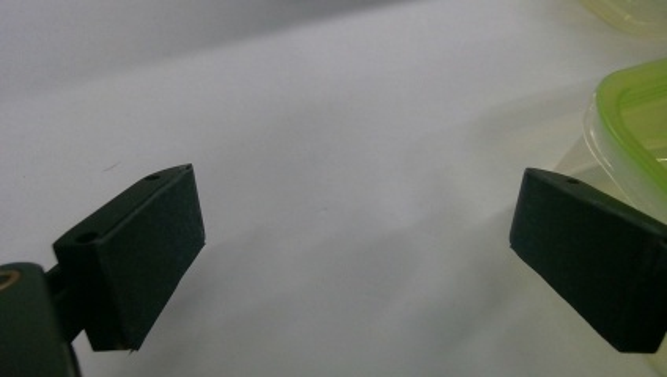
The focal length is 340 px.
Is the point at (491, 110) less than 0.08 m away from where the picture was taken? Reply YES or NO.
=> NO
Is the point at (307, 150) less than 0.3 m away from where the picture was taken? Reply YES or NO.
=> YES
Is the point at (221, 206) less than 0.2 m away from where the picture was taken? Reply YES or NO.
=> YES
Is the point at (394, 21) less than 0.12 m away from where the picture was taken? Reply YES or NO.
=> NO
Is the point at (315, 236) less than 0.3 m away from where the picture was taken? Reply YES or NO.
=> YES
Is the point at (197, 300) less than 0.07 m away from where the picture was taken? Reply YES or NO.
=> NO
